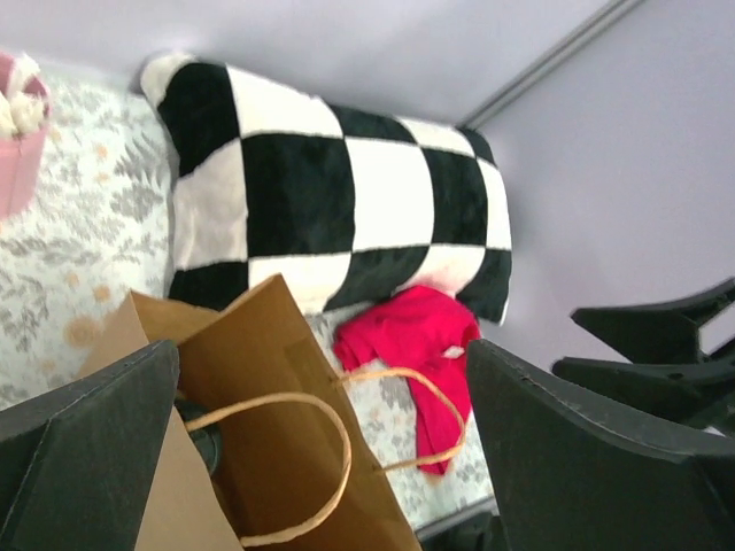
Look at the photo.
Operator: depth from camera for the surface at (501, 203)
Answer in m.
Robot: Estimated at 0.910 m.
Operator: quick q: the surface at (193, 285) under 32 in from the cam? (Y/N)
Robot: Y
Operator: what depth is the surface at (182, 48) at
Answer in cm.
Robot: That's 70.1 cm.
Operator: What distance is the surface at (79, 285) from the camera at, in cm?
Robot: About 56.6 cm from the camera.
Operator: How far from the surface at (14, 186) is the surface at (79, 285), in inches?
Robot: Just about 5.2 in.
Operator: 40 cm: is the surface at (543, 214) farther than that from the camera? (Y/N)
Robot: Y
